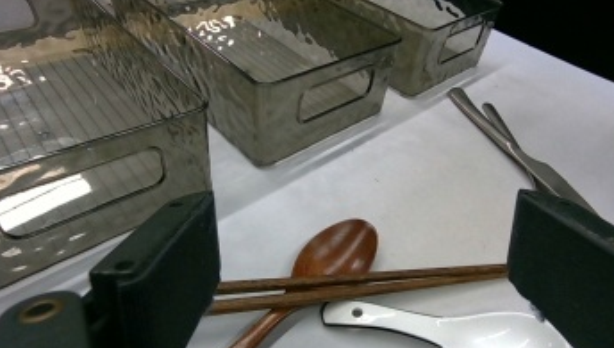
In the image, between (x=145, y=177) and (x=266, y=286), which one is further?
(x=145, y=177)

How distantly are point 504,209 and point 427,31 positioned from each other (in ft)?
0.585

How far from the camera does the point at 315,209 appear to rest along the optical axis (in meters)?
0.285

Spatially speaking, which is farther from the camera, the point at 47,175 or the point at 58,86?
the point at 58,86

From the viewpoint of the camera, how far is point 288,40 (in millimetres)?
458

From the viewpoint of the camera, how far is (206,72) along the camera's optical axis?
309 millimetres

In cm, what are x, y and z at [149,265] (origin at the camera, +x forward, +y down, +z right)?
(6.6, 1.5, -2.6)

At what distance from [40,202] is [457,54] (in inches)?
16.01

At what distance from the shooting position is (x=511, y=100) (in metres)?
0.428

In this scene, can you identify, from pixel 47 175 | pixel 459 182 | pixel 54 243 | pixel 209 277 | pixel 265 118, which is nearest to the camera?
pixel 209 277

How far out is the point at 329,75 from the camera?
11.55 inches

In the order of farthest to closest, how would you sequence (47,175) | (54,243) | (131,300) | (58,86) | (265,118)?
(58,86) → (265,118) → (54,243) → (47,175) → (131,300)

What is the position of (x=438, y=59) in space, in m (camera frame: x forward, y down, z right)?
(0.398, -0.119, 0.137)

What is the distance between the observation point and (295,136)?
0.312 metres

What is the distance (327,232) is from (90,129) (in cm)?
21.5

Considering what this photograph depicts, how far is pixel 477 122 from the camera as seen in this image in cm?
38.2

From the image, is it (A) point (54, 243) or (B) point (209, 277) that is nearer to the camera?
(B) point (209, 277)

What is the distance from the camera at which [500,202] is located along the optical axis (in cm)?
30.7

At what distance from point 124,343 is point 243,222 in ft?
0.679

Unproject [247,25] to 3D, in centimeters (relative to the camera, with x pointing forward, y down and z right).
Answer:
(49.6, -18.6, -7.4)

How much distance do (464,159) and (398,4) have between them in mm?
297

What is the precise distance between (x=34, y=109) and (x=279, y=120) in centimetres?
21.1

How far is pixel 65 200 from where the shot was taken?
26.5 cm
